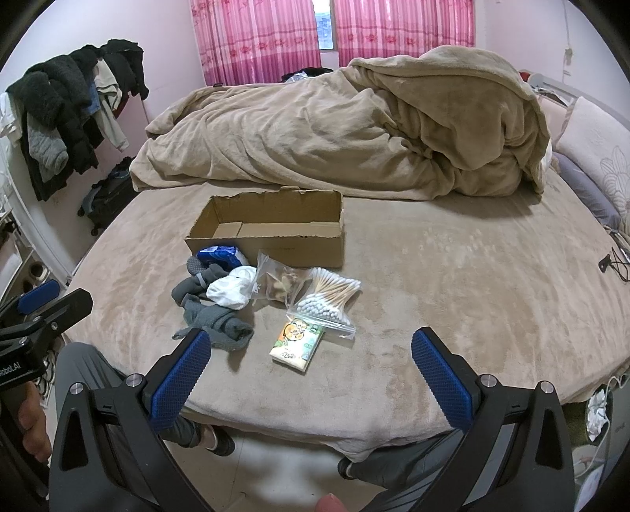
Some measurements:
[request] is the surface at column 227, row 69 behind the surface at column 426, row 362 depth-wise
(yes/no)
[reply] yes
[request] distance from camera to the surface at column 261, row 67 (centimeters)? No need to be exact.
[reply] It's about 204cm away.
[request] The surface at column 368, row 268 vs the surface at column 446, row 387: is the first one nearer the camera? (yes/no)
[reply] no
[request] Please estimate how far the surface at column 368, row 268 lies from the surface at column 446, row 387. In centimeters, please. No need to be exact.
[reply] About 31cm, straight-line.
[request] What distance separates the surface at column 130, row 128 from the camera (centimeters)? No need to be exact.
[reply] The surface at column 130, row 128 sits about 128cm away.
